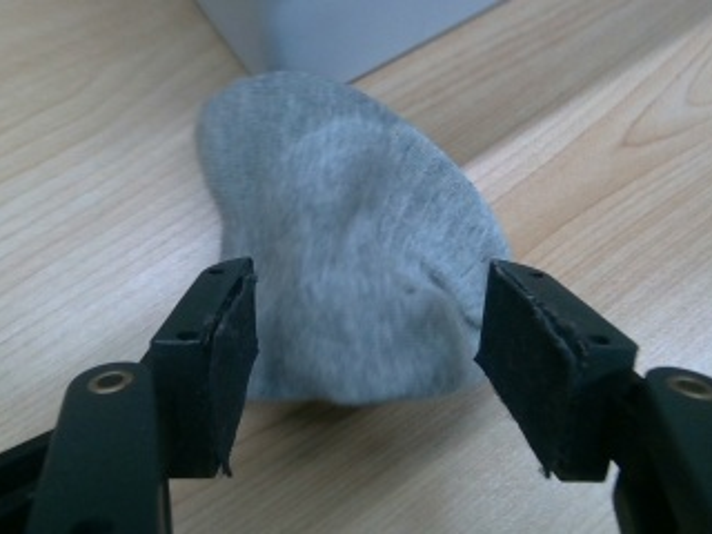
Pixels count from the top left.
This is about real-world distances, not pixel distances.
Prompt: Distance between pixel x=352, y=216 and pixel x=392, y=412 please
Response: 8.1 centimeters

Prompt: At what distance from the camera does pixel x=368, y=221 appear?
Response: 14.7 centimeters

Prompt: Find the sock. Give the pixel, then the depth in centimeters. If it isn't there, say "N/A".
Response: x=354, y=256, 14.3 centimeters

